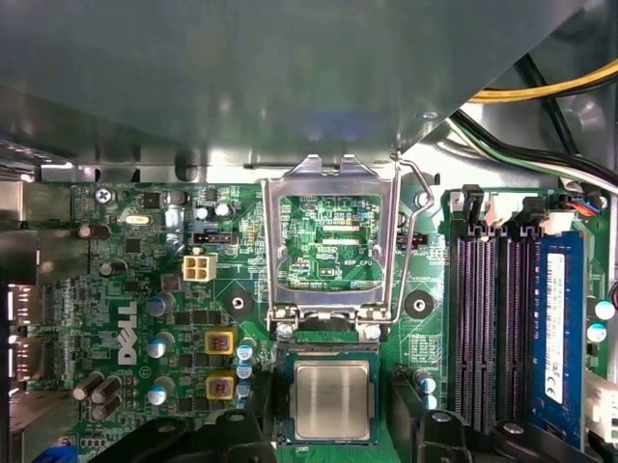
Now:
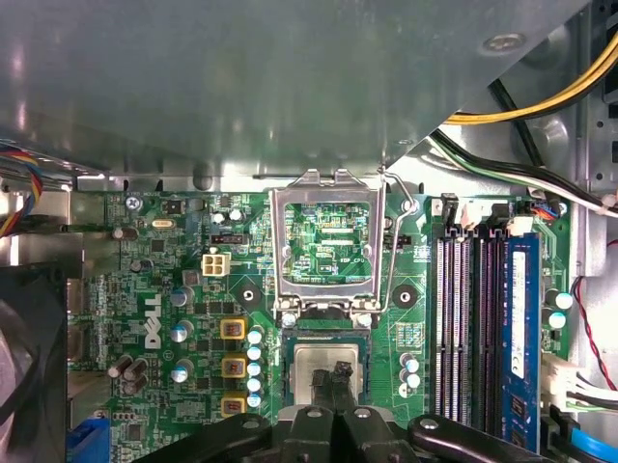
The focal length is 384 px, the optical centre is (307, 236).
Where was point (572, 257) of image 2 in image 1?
[611, 259]
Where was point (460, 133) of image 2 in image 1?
[482, 116]
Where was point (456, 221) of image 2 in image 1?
[480, 217]
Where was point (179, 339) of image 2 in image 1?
[157, 353]
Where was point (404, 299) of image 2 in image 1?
[418, 308]
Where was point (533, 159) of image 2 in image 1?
[567, 146]
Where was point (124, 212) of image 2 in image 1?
[93, 207]
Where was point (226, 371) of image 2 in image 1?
[211, 392]
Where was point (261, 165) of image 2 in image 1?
[253, 152]
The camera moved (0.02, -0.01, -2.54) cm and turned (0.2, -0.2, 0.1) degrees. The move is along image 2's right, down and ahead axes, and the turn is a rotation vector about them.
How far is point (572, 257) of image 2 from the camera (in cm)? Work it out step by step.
Match in image 1: (611, 259)
Lens distortion: small
Corrected for the turn = (611, 259) rotated by (-0.2, 0.2, -0.1) degrees = (613, 260)
Parallax in x = 613 - 572 = 41 px
Pixels from centre = 613 - 307 = 306 px
Depth = (focal length * move right - pixels from centre * move ahead) / parallax = (384 * 0.02 - 306 * (-2.54)) / 41 = (7.68 - (-777.24)) / 41 = 784.92 / 41 = 19.1 cm
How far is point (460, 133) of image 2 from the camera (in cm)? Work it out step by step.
Match in image 1: (482, 116)
Lens distortion: small
Corrected for the turn = (482, 116) rotated by (-0.2, 0.2, -0.1) degrees = (483, 117)
Parallax in x = 483 - 460 = 23 px
Pixels from centre = 483 - 307 = 176 px
Depth = (focal length * move right - pixels from centre * move ahead) / parallax = (384 * 0.02 - 176 * (-2.54)) / 23 = (7.68 - (-447.04)) / 23 = 454.72 / 23 = 19.8 cm
